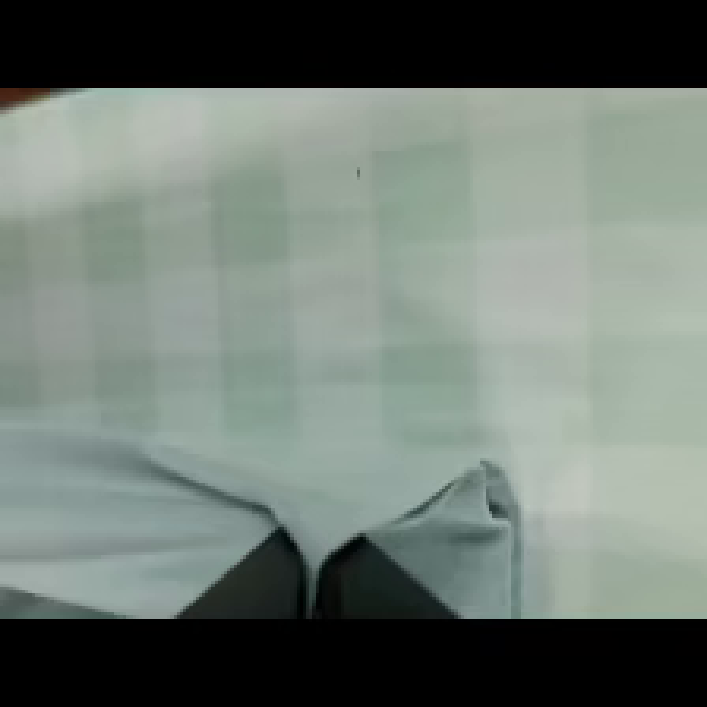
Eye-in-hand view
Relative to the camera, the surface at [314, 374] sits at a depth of 31.3 cm.
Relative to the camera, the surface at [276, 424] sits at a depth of 32.5 cm.
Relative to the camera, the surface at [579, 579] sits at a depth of 26.8 cm.
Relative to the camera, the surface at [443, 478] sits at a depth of 28.6 cm.
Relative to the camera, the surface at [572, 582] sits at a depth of 26.9 cm.
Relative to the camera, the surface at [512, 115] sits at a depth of 26.5 cm.
